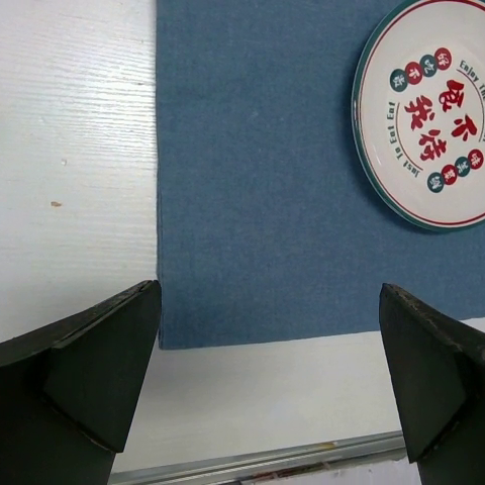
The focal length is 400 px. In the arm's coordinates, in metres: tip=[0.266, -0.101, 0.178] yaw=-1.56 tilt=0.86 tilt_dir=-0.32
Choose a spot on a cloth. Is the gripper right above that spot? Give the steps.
Cloth: at (282, 245)
Going straight down, the gripper lands at: (201, 250)
Offset right in the picture ≈ 0.065 m
Offset up in the picture ≈ 0.002 m
Picture right, in the arm's axes = (cos(yaw), sin(yaw)) = (cos(-1.56), sin(-1.56)) = (0.011, -1.000)
Picture up, in the arm's axes = (-sin(yaw), cos(yaw)) = (1.000, 0.011)
Move = offset right × picture right + offset up × picture up = 0.065 × (0.011, -1.000) + 0.002 × (1.000, 0.011) = (0.003, -0.065) m
Goal = tip + move = (0.266, -0.101) + (0.003, -0.065) = (0.269, -0.166) m
Distance to move = √(0.003² + (-0.065)²) = 0.065 m
Lined up (within 0.02 m)? 0.065 ≥ 0.02, so no
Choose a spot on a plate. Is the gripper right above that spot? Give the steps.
Plate: at (448, 100)
Going straight down, the gripper lands at: (201, 250)
Offset right in the picture ≈ 0.217 m
Offset up in the picture ≈ 0.129 m
Picture right, in the arm's axes = (cos(yaw), sin(yaw)) = (cos(-1.56), sin(-1.56)) = (0.011, -1.000)
Picture up, in the arm's axes = (-sin(yaw), cos(yaw)) = (1.000, 0.011)
Move = offset right × picture right + offset up × picture up = 0.217 × (0.011, -1.000) + 0.129 × (1.000, 0.011) = (0.131, -0.216) m
Goal = tip + move = (0.266, -0.101) + (0.131, -0.216) = (0.397, -0.317) m
Distance to move = √(0.131² + (-0.216)²) = 0.253 m
Lined up (within 0.02 m)? 0.253 ≥ 0.02, so no
